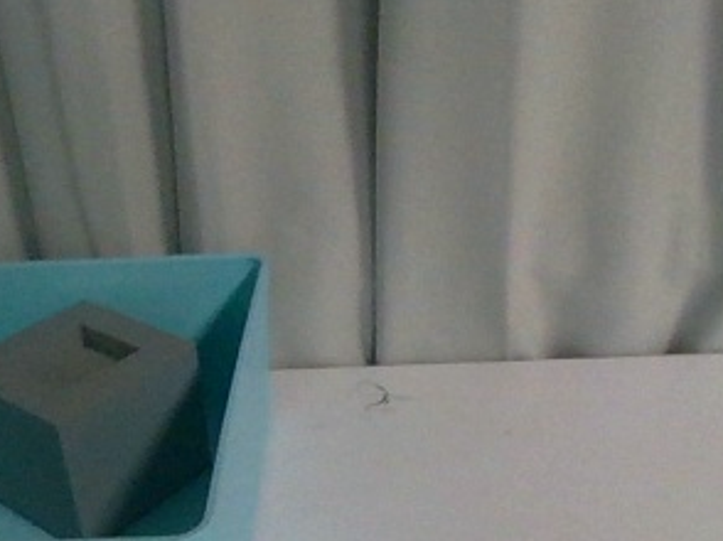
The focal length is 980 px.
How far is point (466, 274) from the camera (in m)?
0.60
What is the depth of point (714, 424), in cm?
57.7
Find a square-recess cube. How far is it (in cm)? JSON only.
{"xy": [84, 424], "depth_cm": 45.5}
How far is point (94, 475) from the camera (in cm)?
47.2
